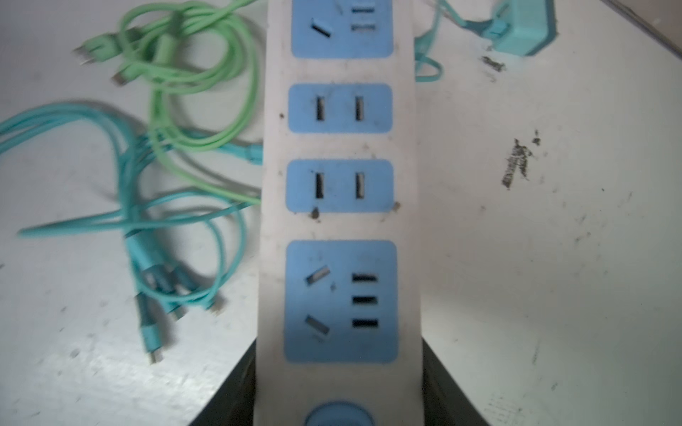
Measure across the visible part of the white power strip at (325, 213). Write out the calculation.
Physical span ≈ 4.9 cm
Edges: (262, 213), (417, 213)
Span in the image = 417 - 262 = 155 px
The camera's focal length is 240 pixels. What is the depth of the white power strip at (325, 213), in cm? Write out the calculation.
Distance from the camera = focal length × physical span / span in the image = 240 × 4.9 / 155 = 7.6 cm
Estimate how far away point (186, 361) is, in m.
0.15
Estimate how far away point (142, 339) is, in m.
0.15
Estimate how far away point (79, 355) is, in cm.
14.2
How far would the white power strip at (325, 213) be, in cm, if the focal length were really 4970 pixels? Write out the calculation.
Distance from the camera = focal length × physical span / span in the image = 4970 × 4.9 / 155 = 157.1 cm
